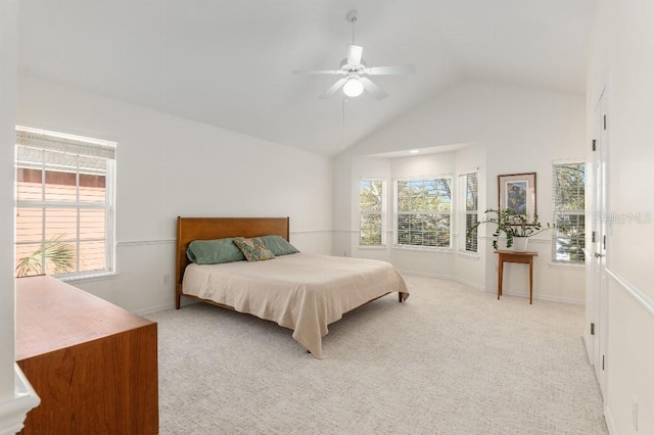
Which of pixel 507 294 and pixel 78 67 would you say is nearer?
pixel 78 67

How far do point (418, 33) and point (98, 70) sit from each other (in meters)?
3.46

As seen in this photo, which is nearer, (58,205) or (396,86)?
(58,205)

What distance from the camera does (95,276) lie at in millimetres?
3465

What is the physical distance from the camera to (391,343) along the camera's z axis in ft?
9.97

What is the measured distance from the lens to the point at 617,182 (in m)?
1.73

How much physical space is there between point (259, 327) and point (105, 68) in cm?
292

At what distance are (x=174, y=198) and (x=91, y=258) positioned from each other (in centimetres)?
108

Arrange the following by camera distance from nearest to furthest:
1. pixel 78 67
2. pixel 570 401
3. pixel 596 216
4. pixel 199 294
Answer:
pixel 570 401
pixel 596 216
pixel 78 67
pixel 199 294

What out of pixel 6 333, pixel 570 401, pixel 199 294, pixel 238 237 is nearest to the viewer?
pixel 6 333

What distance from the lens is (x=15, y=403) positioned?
0.59 metres

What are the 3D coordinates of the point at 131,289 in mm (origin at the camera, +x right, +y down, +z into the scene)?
(-2211, 814, 3750)

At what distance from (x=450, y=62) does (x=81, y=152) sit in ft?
15.7

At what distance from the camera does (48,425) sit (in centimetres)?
108

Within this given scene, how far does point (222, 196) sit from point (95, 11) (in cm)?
249

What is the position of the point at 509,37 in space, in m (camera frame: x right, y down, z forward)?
(1.97, -1.95, 3.59)

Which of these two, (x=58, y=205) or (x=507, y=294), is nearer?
(x=58, y=205)

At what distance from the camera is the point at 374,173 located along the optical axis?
673 centimetres

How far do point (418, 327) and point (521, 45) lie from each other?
328 cm

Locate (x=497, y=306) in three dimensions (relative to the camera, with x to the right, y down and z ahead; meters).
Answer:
(2.18, 1.15, 4.26)

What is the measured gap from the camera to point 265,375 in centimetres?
245

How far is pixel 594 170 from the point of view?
264cm

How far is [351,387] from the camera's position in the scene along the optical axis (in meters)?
2.28
